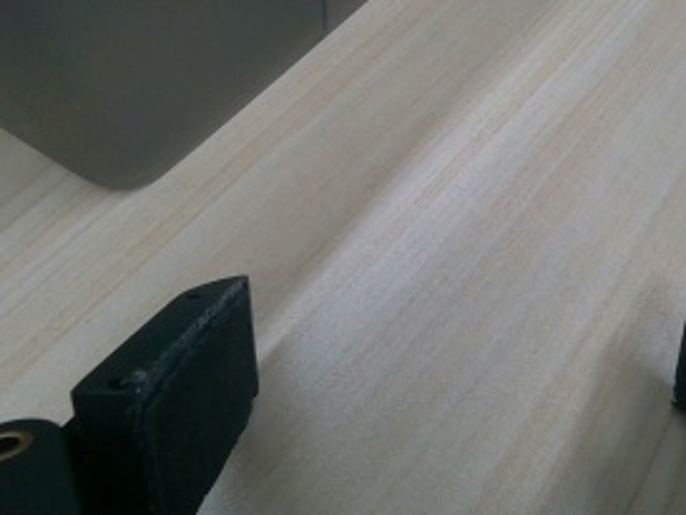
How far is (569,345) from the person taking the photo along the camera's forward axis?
0.103 meters

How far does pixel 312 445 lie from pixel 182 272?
47mm

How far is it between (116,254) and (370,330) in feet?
0.190

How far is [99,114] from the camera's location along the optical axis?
0.112 m

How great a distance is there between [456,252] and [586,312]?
0.030 meters

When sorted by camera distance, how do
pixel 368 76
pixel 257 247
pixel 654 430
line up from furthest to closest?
1. pixel 368 76
2. pixel 257 247
3. pixel 654 430

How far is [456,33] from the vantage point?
5.90 inches

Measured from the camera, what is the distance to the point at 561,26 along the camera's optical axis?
14.7cm

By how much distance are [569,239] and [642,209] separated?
0.019 m

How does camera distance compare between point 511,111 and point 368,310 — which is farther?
point 511,111

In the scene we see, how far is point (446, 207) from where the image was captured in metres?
0.122

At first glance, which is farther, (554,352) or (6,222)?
(6,222)

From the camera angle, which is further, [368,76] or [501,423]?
[368,76]

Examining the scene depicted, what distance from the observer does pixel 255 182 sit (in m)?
0.131

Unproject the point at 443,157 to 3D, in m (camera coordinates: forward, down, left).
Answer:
(0.129, -0.024, -0.024)

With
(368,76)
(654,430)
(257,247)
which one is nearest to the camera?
(654,430)

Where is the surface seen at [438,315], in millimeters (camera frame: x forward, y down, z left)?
(109, 12, -20)

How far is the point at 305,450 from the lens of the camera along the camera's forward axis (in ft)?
0.328

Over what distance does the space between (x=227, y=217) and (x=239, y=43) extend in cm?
3.9

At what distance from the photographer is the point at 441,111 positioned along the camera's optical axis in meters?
0.136

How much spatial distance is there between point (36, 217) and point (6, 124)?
2.4 cm

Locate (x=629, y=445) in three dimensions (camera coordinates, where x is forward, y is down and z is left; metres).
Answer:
(0.092, 0.034, -0.052)

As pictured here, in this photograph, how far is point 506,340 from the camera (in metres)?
0.105
